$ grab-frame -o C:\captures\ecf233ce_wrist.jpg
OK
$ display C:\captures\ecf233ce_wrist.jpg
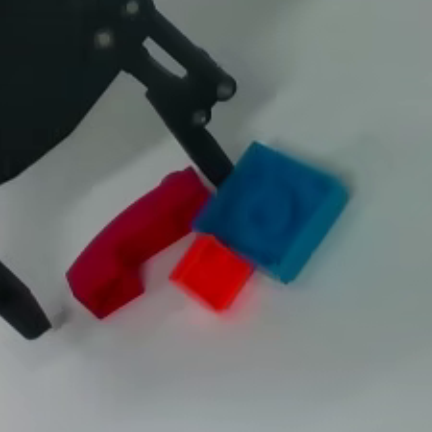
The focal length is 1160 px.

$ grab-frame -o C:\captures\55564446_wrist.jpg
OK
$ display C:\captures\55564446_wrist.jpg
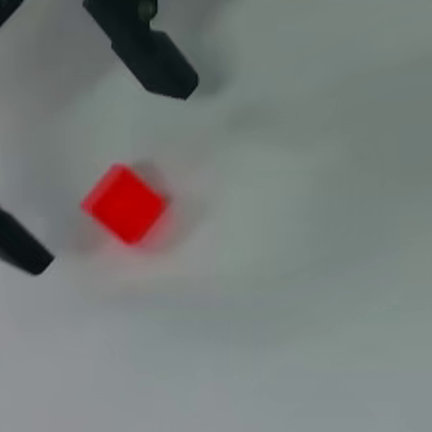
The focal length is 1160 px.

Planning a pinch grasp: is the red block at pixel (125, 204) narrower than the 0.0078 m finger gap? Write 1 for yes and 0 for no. 0
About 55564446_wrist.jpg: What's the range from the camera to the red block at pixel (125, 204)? Roughly 0.313 m from the viewpoint.
